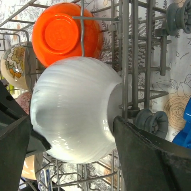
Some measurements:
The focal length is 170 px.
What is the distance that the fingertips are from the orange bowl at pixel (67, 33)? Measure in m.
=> 0.122 m
